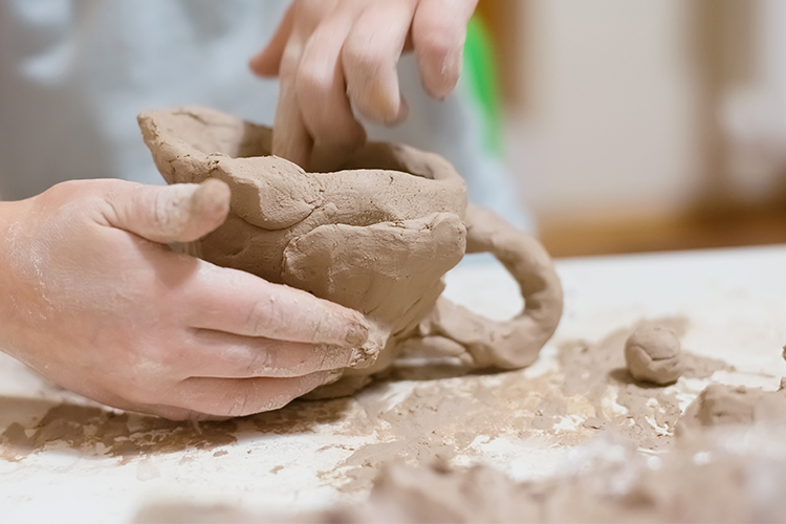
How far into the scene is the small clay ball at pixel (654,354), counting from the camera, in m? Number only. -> 0.41
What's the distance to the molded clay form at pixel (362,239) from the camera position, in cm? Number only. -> 37
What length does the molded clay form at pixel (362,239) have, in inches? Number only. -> 6
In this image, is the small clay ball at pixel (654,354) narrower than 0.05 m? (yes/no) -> yes
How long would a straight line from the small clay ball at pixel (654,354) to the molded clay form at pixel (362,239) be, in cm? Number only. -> 13
